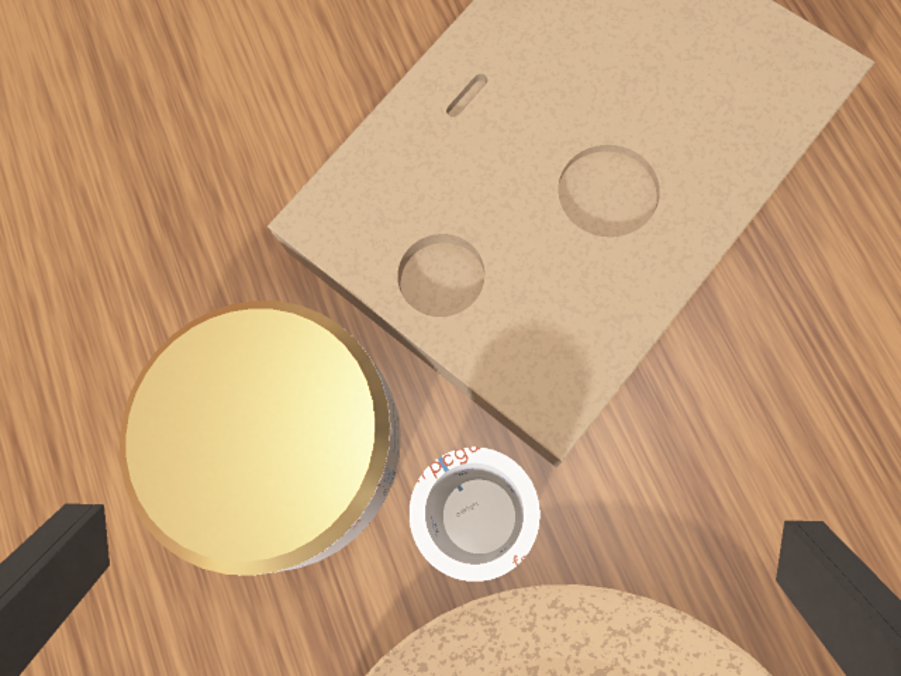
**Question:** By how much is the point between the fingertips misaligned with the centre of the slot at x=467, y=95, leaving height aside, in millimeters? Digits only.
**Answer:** 149

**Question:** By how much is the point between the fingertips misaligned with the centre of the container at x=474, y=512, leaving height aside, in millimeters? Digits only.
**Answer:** 7

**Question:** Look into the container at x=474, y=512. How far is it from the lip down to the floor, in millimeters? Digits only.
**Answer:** 50

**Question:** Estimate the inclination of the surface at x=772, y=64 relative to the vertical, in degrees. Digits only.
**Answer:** 90

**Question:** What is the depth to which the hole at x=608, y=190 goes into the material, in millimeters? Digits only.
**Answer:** 5

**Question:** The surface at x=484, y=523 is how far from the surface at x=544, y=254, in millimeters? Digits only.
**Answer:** 91

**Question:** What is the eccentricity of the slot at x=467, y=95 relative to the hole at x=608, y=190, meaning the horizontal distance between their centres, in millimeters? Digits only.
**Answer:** 60

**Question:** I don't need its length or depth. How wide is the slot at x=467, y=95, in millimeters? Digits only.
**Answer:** 5

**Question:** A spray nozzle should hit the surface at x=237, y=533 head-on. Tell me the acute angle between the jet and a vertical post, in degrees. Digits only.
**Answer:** 0

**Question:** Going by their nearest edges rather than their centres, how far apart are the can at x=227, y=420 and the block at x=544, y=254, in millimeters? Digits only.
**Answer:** 11

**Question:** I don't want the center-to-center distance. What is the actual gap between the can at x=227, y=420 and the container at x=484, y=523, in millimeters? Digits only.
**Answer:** 14

